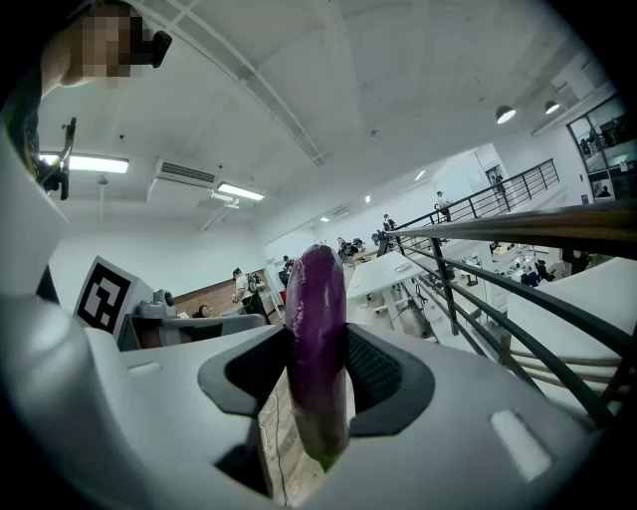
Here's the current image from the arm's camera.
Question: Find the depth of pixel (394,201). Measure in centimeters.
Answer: 749.0 cm

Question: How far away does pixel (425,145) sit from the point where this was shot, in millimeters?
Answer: 2908 mm

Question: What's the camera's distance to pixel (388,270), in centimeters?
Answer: 128.7 cm

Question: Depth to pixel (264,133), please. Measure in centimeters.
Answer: 215.5 cm

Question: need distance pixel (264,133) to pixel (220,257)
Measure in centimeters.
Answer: 293.9 cm

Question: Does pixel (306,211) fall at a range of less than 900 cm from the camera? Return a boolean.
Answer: True

